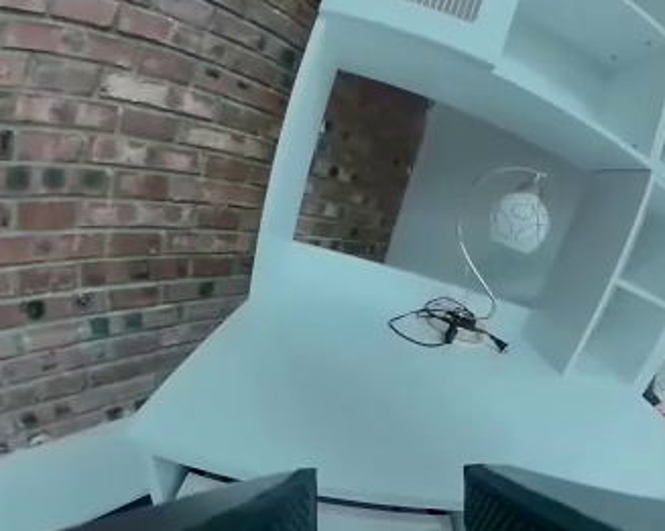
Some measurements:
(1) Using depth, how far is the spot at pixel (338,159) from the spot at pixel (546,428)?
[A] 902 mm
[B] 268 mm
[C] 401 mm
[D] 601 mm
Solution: A
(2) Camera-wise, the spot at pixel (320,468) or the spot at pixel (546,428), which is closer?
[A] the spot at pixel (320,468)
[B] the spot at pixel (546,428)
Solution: A
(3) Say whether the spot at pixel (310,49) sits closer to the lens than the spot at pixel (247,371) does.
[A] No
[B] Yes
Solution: A
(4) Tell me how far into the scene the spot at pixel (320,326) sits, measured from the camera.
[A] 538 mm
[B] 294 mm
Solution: A
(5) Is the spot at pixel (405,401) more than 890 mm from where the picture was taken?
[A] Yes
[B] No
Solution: B
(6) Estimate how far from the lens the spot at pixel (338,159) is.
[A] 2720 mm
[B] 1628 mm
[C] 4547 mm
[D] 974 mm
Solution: D
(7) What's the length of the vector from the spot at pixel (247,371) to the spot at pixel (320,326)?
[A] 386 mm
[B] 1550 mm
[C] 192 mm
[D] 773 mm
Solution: C
